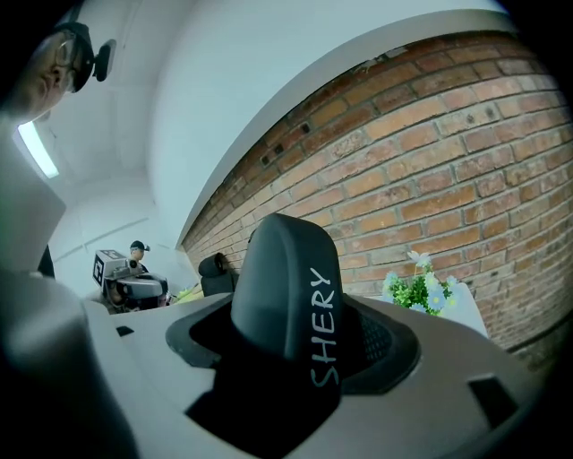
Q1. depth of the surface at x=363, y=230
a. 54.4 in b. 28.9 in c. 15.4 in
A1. c. 15.4 in

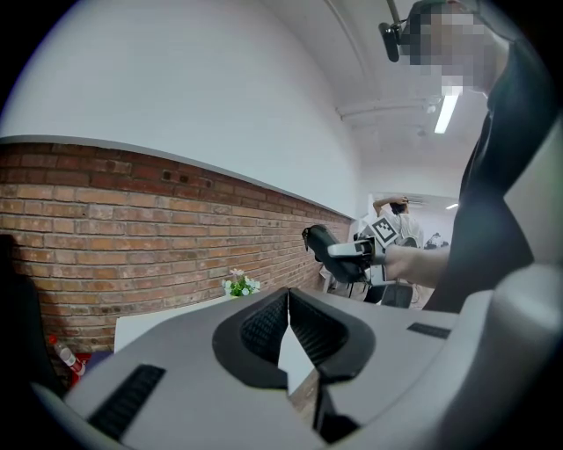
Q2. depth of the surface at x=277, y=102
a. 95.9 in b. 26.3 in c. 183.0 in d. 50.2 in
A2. b. 26.3 in

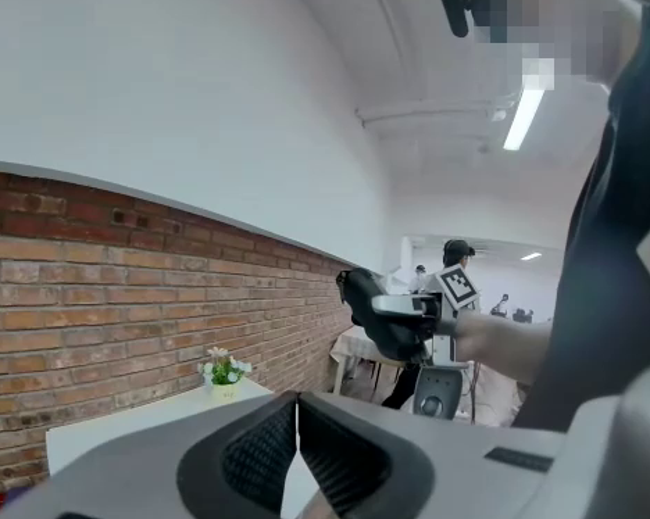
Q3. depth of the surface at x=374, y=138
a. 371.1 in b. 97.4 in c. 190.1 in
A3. b. 97.4 in

